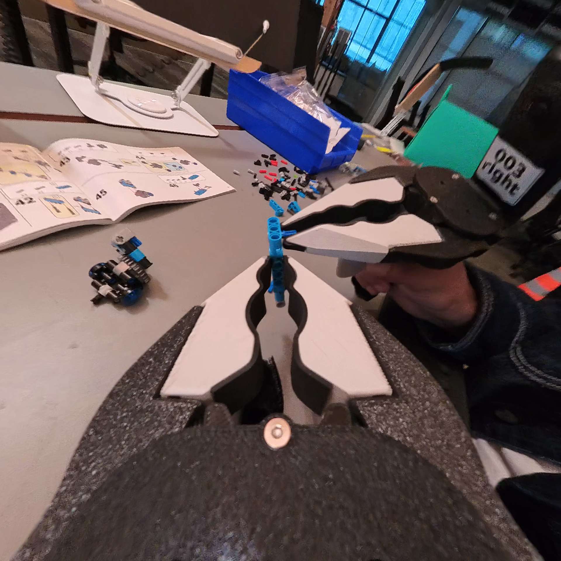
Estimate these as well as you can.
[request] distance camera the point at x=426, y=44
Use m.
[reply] 4.642
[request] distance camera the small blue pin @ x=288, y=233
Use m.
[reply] 0.152
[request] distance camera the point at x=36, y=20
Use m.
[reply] 2.194
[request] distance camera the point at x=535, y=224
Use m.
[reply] 3.309
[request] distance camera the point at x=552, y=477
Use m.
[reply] 0.171
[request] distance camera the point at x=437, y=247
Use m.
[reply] 0.150
